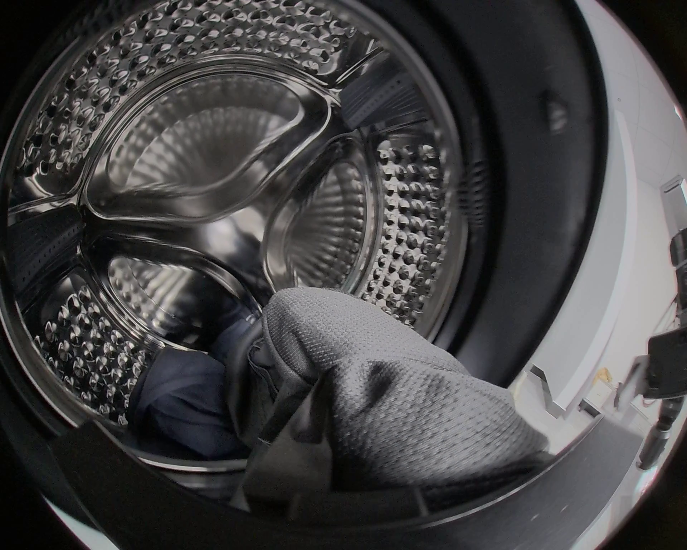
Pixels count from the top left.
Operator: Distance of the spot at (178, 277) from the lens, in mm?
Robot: 217 mm
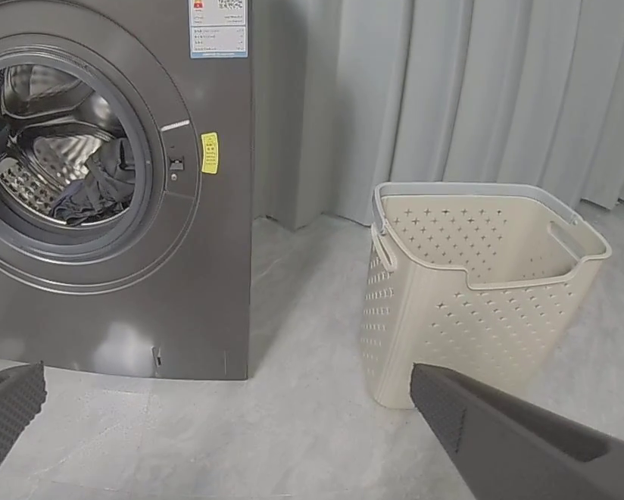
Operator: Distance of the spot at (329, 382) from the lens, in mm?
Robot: 792 mm
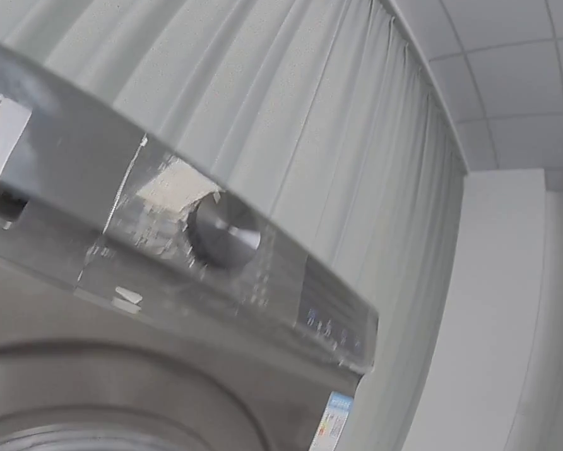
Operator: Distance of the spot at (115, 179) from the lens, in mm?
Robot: 191 mm
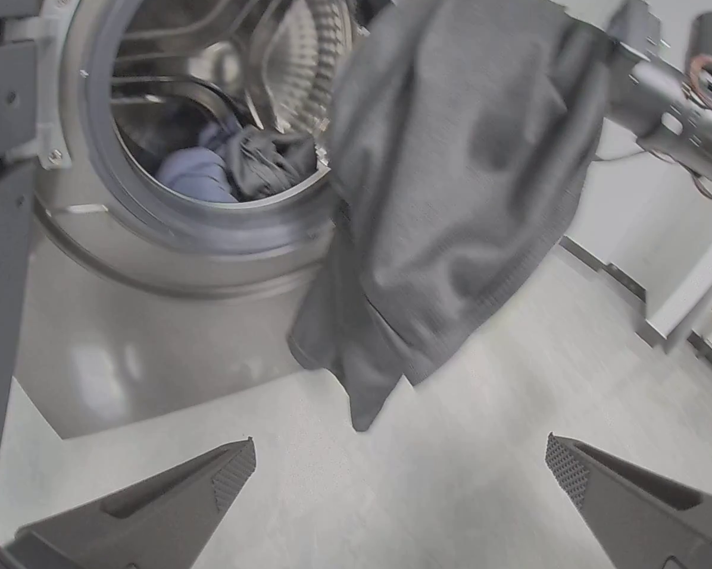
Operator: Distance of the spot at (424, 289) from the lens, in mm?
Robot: 144 mm
